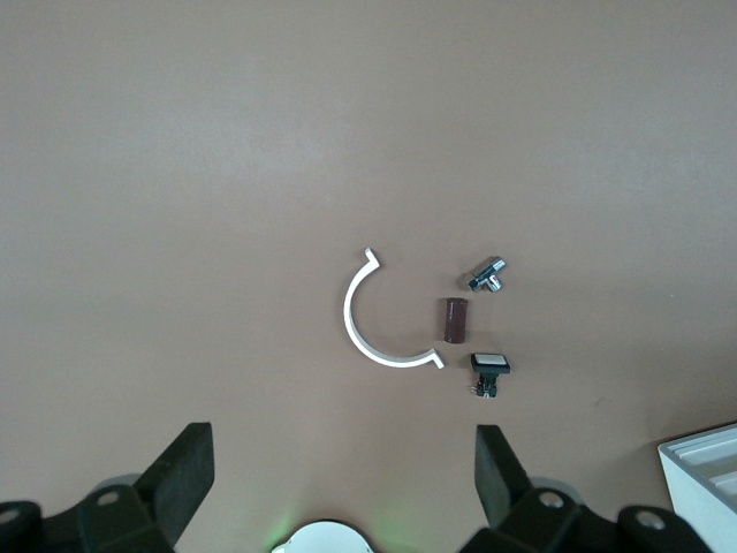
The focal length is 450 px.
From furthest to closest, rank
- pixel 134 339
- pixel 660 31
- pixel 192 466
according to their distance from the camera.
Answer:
pixel 134 339
pixel 660 31
pixel 192 466

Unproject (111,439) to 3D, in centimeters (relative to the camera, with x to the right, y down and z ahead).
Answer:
(-41.4, 25.1, 70.3)

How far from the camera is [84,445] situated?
2.316ft

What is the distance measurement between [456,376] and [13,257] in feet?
2.230

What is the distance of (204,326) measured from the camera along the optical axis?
66.3 centimetres

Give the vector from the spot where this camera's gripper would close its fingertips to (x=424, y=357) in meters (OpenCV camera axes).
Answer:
(0.085, 0.047, 0.476)

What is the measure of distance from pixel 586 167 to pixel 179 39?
1.887ft

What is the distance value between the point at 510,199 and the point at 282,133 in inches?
12.83

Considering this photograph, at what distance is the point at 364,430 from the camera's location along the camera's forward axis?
26.86 inches

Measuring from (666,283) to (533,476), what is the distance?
34.6 cm

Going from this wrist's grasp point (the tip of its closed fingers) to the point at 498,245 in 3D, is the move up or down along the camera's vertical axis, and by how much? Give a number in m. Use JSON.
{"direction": "up", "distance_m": 0.112}

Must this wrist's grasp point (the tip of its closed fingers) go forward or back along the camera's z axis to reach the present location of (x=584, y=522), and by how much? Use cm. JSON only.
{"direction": "back", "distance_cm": 6.3}

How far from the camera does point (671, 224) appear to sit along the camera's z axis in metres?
0.611

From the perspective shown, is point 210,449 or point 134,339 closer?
point 210,449

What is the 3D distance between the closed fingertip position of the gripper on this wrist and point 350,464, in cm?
57.5

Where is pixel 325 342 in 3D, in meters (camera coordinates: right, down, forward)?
(-0.069, 0.090, 0.660)

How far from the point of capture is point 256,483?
70.6 cm

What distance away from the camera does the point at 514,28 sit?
573 millimetres

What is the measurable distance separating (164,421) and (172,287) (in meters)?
0.215

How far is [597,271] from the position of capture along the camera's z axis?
0.626 m

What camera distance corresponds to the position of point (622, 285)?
0.628 m

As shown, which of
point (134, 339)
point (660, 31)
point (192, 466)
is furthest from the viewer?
point (134, 339)

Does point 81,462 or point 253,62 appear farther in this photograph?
point 81,462

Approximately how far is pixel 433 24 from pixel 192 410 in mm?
652

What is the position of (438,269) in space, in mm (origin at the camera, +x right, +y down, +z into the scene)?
(94, -18, 634)

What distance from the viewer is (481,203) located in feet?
2.019

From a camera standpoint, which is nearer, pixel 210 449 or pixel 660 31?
pixel 210 449
